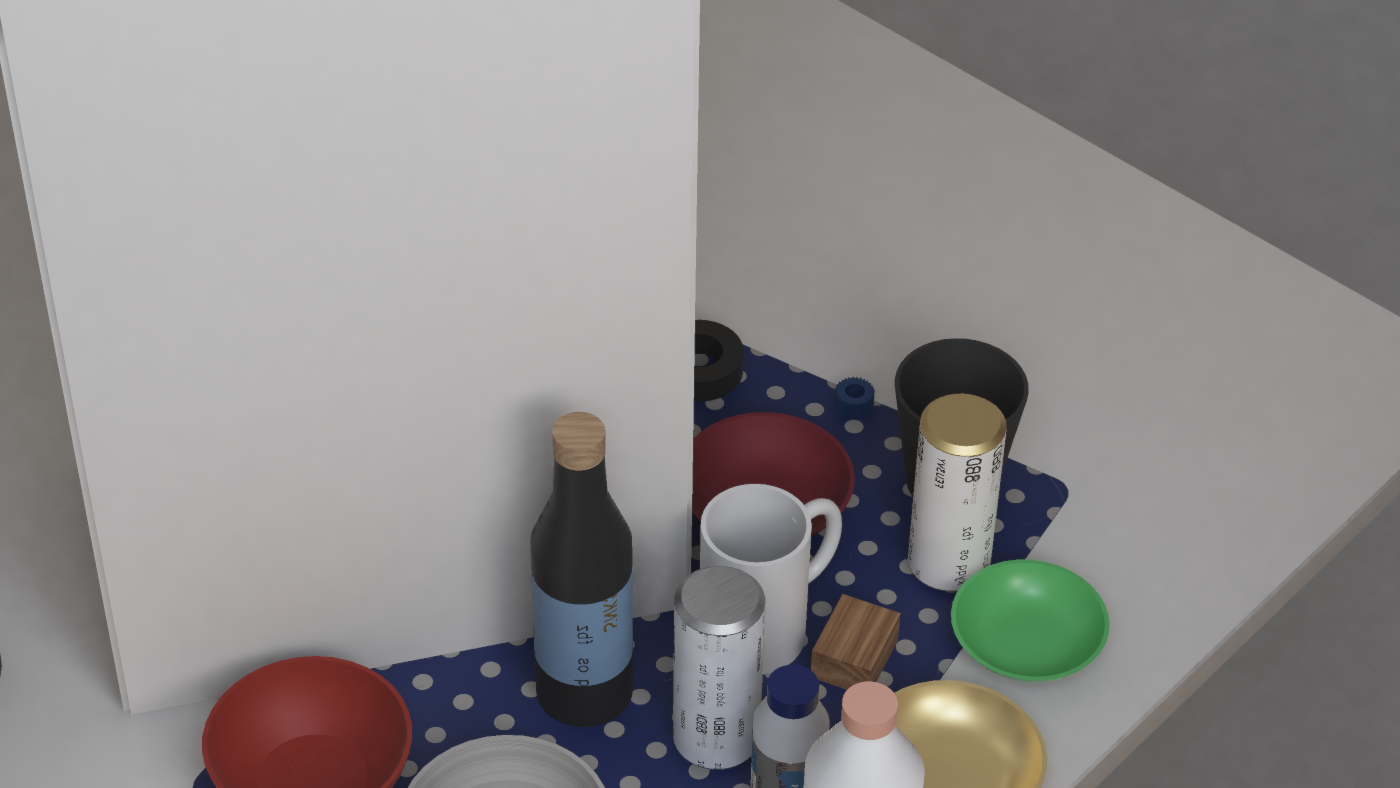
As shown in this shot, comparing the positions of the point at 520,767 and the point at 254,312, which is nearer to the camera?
the point at 254,312

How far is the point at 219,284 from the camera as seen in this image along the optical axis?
66.19 inches

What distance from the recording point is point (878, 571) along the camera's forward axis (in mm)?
1998

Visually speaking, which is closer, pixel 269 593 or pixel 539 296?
pixel 539 296

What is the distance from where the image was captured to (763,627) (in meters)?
1.815

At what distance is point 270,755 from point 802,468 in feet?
1.330

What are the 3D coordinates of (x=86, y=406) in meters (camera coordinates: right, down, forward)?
(-0.339, 0.007, 1.719)

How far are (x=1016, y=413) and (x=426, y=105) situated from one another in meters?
0.512

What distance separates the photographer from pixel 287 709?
74.49 inches

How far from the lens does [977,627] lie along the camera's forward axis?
195.8cm

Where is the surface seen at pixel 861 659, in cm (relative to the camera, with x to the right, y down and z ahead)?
(9.9, 16.3, 191.4)

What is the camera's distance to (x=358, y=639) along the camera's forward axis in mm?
1915

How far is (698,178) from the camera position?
226.5 centimetres

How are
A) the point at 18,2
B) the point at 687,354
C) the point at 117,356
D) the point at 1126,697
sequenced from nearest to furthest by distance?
the point at 18,2
the point at 117,356
the point at 687,354
the point at 1126,697

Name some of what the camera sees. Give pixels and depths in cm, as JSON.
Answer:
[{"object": "can", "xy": [717, 665], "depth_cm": 180.9}, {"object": "bowl", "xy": [1030, 620], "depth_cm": 196.6}]

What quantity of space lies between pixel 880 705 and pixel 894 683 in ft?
0.846

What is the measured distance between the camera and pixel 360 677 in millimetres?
1883

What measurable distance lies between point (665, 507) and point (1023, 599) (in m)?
0.246
